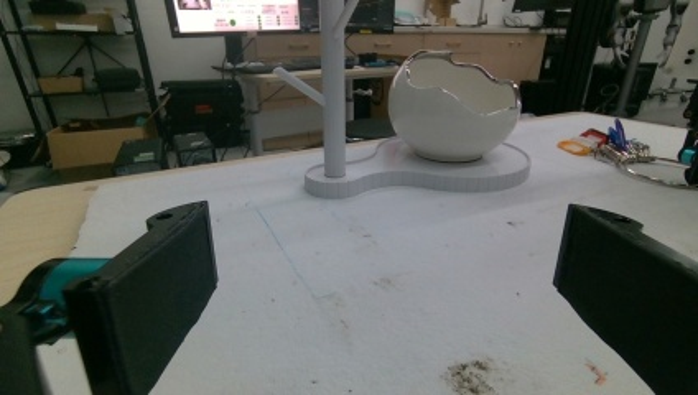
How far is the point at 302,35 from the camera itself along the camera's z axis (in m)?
2.380

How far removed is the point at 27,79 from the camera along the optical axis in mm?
2516

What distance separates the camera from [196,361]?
16.5 centimetres

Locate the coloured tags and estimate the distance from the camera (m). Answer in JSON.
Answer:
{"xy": [601, 140], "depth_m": 0.451}

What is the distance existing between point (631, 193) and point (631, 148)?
0.438 feet

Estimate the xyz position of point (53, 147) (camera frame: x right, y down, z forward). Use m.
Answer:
(-1.694, -0.288, 2.029)

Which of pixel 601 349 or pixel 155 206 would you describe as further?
pixel 155 206

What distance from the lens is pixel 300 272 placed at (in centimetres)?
22.7

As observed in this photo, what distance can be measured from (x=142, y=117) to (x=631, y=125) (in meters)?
2.610

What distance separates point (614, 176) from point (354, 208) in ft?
0.928

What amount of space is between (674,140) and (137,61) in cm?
323.2

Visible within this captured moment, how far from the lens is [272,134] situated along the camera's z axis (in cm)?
193.0

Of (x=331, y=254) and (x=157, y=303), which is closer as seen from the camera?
(x=157, y=303)

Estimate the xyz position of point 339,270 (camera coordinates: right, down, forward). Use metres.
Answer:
(-0.006, 0.047, 0.228)

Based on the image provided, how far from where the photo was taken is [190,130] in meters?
2.536

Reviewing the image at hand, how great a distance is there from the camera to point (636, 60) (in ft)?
9.551

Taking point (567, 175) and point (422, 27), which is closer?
point (567, 175)

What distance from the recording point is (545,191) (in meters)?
0.339
